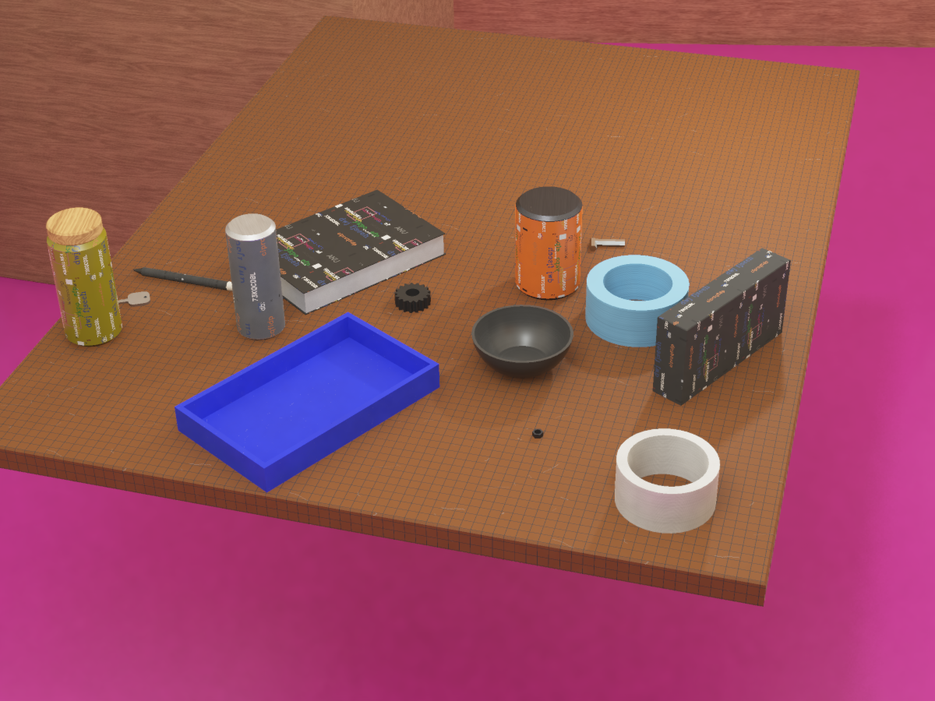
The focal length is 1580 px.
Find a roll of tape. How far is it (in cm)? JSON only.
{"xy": [632, 285], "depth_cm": 177.1}
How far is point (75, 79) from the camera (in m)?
2.715
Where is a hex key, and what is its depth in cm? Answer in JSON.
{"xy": [605, 243], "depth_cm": 187.1}
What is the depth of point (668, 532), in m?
1.460
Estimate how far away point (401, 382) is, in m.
1.608
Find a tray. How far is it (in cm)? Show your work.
Location: (306, 399)
Edge pixels: (212, 453), (408, 346)
Apparent size = sqrt((408 - 212)**2 + (453 - 346)**2) = 223 px
Physical size ~ 24.1 cm
Depth = focal length * physical size / apparent size = 1580 * 24.1 / 223 = 170.8 cm
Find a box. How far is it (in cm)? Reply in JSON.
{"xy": [720, 325], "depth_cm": 161.1}
